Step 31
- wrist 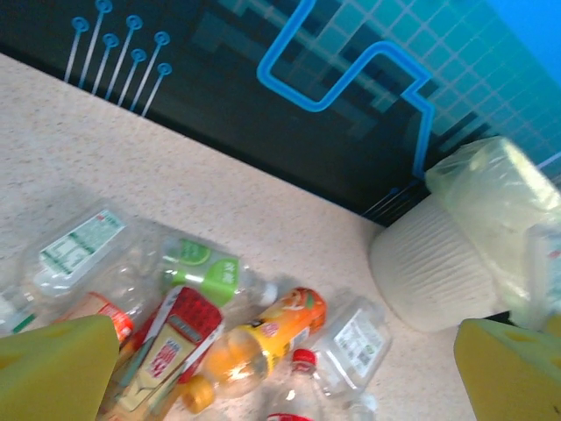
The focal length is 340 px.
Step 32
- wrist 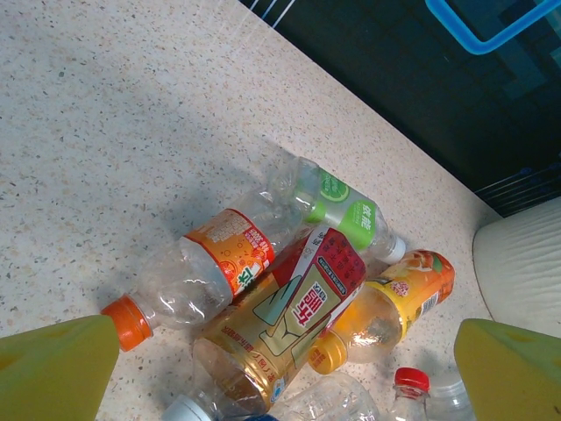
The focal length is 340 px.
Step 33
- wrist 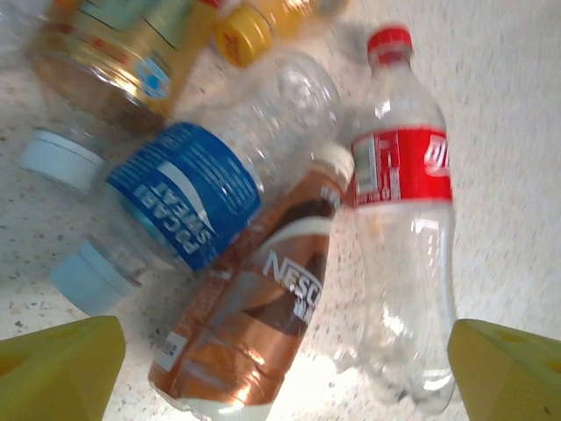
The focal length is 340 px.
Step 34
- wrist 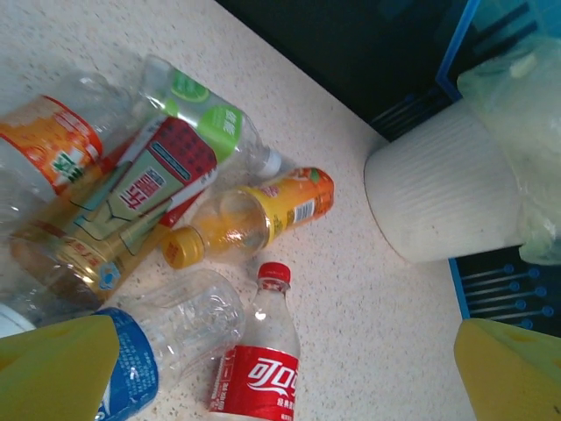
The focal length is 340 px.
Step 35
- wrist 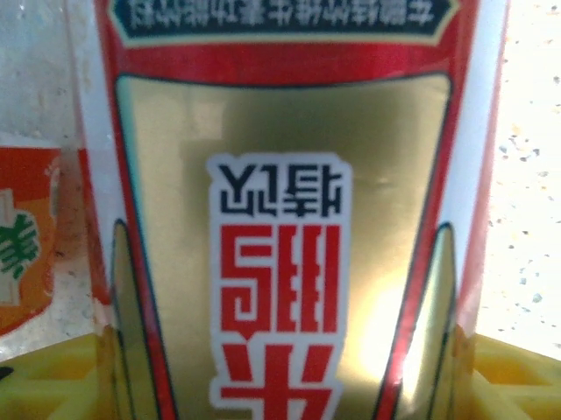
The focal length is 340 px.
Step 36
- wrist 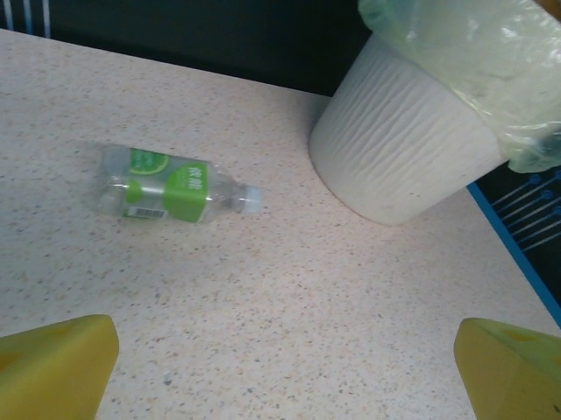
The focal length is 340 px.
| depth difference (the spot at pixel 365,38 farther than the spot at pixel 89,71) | 17.0 cm |
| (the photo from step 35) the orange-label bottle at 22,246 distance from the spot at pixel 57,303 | 3.3 cm |
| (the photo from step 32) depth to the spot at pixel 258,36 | 42.6 cm |
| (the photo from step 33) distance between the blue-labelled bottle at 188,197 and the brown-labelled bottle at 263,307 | 5.9 cm |
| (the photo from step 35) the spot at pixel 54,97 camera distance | 10.4 cm |
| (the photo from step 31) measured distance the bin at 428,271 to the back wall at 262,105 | 38.4 cm |
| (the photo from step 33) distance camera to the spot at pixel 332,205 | 19.9 cm |
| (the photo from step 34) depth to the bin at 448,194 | 47.4 cm |
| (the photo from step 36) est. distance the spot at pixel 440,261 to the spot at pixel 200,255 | 37.7 cm |
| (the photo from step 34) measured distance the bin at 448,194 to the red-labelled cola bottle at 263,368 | 36.5 cm |
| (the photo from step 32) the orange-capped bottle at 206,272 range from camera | 21.7 cm |
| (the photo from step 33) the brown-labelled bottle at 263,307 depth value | 15.4 cm |
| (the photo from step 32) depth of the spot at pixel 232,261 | 22.7 cm |
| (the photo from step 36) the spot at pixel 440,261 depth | 52.7 cm |
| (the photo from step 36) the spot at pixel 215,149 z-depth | 44.4 cm |
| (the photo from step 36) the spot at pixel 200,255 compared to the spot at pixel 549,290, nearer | The spot at pixel 200,255 |
